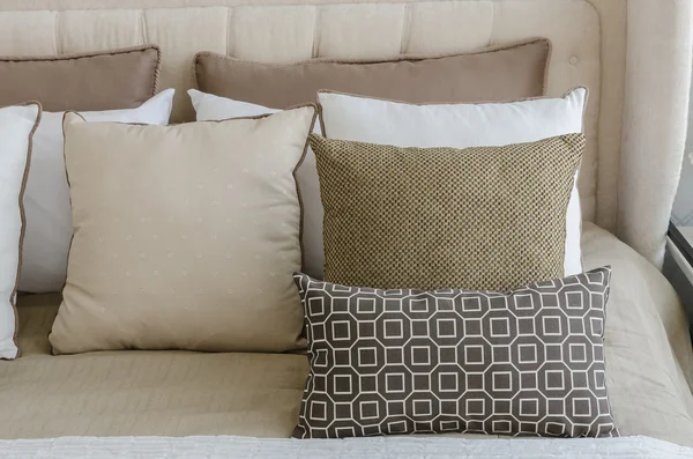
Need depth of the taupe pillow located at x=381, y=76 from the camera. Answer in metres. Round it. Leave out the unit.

2.39

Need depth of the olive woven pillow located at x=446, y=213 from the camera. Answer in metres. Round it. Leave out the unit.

1.95

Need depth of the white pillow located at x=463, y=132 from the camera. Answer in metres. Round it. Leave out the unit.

2.14

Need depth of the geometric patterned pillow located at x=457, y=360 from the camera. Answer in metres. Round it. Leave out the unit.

1.84

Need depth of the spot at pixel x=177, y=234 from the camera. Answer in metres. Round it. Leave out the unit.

2.08

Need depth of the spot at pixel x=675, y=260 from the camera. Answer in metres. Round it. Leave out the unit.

2.54

